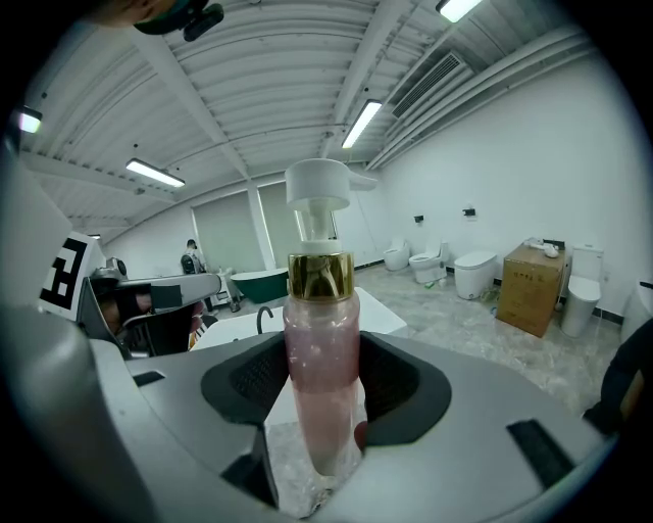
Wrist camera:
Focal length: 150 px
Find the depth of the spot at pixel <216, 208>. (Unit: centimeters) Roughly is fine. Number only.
312
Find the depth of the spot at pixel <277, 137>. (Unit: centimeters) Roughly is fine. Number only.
210
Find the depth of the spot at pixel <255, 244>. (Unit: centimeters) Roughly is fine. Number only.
337
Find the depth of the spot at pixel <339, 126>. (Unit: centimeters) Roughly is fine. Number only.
184
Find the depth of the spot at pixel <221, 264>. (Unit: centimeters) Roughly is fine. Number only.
328
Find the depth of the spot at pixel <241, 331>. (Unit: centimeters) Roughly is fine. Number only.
108
